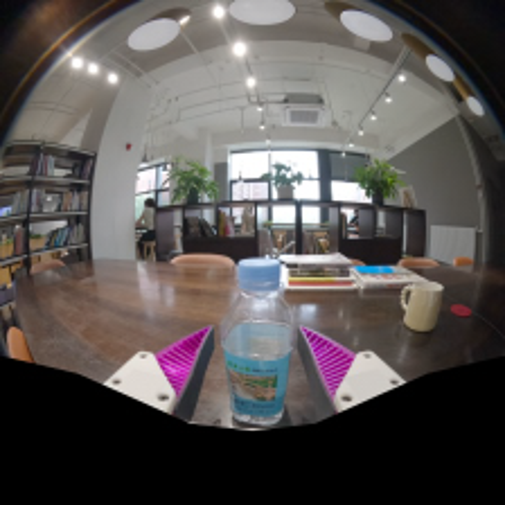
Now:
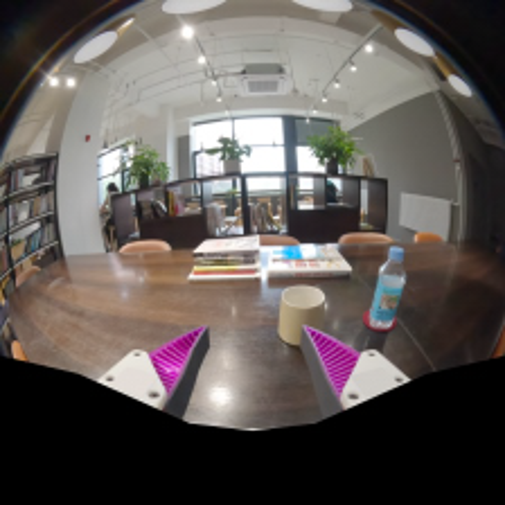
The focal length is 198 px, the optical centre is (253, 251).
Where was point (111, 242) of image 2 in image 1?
[144, 257]
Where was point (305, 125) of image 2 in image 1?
[340, 159]
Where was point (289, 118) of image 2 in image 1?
[324, 152]
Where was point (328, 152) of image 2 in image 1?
[373, 183]
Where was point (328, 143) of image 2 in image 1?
[374, 174]
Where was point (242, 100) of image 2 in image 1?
[281, 130]
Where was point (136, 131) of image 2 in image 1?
[173, 153]
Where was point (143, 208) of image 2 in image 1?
[190, 225]
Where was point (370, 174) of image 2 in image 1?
[410, 206]
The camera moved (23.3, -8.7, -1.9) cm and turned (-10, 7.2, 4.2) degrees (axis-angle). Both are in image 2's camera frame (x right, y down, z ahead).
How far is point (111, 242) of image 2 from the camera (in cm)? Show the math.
Match in image 1: (144, 257)
Lens distortion: too large to triangulate
Depth ≈ 293.9 cm
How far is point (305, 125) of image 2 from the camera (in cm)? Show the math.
Match in image 1: (340, 159)
Lens distortion: too large to triangulate
Depth ≈ 528.9 cm
